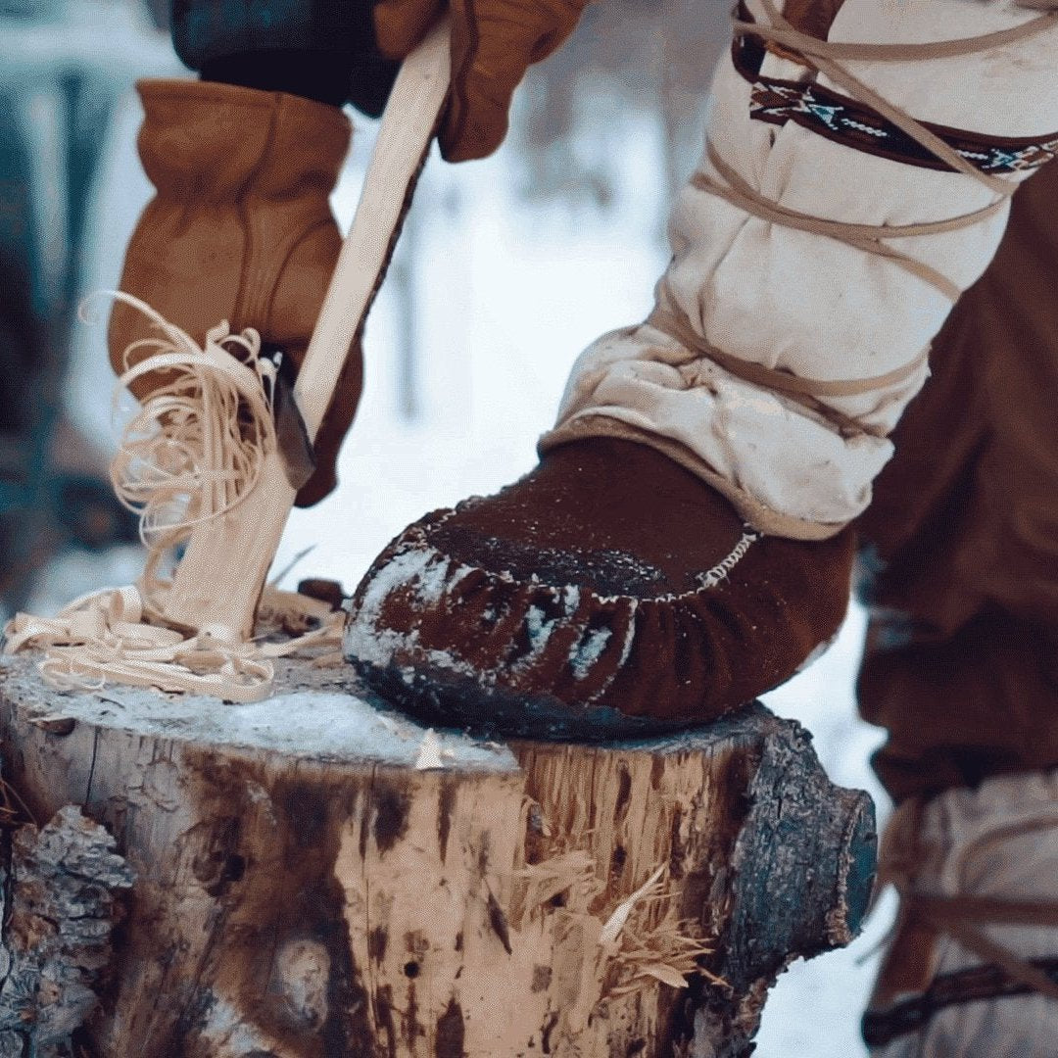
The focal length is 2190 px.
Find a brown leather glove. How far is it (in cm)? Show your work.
Pixel: (239, 229)
Endpoints: (208, 83), (300, 505)
Span in pixels = √((300 - 208)² + (505 - 83)²) = 432 px
Actual span ≈ 23.0 cm
Depth = focal length · actual span / span in pixels = 2190 · 23.0 / 432 = 116.6 cm
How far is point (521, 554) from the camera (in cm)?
102.7
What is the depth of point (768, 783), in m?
1.045
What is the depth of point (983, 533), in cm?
125.1
